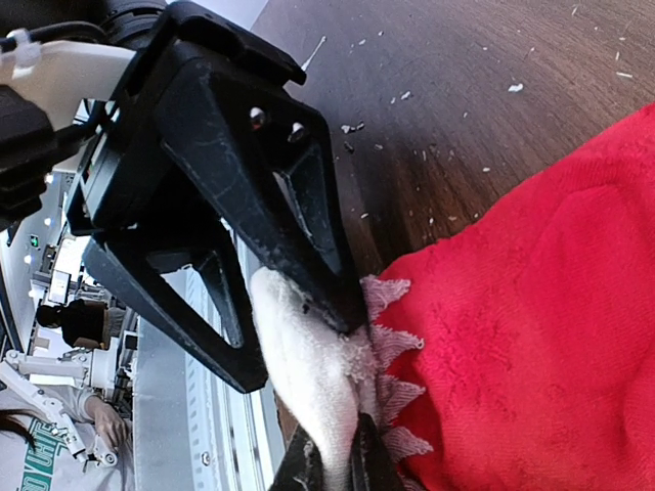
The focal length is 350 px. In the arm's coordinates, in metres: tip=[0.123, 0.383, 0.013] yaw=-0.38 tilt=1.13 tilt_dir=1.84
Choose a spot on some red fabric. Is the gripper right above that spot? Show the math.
Red fabric: at (530, 309)
Going straight down, the gripper lands at: (354, 428)
Offset right in the image ≈ 0.057 m
Offset up in the image ≈ 0.026 m
Image right, in the arm's axes = (cos(yaw), sin(yaw)) = (cos(-0.38), sin(-0.38)) = (0.929, -0.371)
Image up, in the arm's axes = (-sin(yaw), cos(yaw)) = (0.371, 0.929)
Move = offset right * image right + offset up * image up = 0.057 * (0.929, -0.371) + 0.026 * (0.371, 0.929) = (0.063, 0.003) m
Target = tip + move = (0.123, 0.383) + (0.063, 0.003) = (0.186, 0.386) m
Distance to move = sqrt(0.063^2 + 0.003^2) = 0.063 m
Lined up (within 0.02 m)? 0.063 >= 0.02, so no
